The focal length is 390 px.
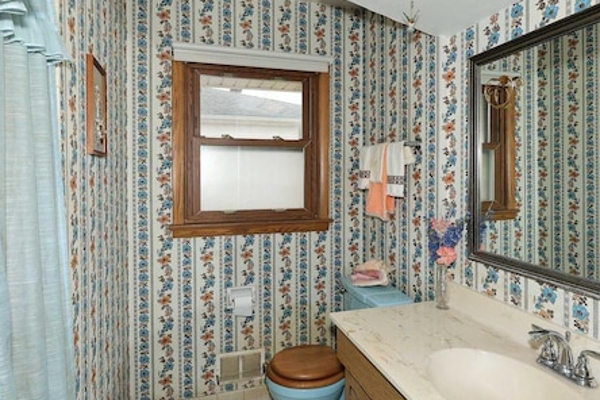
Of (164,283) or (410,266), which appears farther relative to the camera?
(164,283)

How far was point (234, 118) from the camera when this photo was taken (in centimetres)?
259

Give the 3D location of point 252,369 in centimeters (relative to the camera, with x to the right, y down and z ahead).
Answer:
(-30, 111, 262)

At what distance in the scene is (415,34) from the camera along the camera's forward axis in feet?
6.39

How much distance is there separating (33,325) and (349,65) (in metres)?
2.35

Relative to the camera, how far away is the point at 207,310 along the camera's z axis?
2.55m

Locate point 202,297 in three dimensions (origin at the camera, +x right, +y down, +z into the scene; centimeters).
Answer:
(-60, 61, 254)

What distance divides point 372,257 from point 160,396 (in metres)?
1.57

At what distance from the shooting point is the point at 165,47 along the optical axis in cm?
245

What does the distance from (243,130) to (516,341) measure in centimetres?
198

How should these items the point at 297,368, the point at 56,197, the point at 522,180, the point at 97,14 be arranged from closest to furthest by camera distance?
1. the point at 56,197
2. the point at 522,180
3. the point at 97,14
4. the point at 297,368

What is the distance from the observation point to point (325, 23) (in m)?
2.65

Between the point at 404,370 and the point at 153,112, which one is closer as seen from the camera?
the point at 404,370

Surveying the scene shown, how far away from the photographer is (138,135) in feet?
7.98

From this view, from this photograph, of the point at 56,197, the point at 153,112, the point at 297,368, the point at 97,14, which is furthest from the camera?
the point at 153,112

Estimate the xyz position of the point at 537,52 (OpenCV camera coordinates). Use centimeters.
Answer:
(82, -51, 123)

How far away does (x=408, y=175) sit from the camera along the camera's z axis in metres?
2.04

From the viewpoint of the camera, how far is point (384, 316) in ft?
5.24

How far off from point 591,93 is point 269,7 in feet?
6.81

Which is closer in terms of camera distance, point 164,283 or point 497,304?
point 497,304

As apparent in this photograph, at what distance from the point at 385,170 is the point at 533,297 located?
3.52 feet

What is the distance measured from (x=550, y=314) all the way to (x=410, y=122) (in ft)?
3.87

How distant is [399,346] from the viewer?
1.31 m
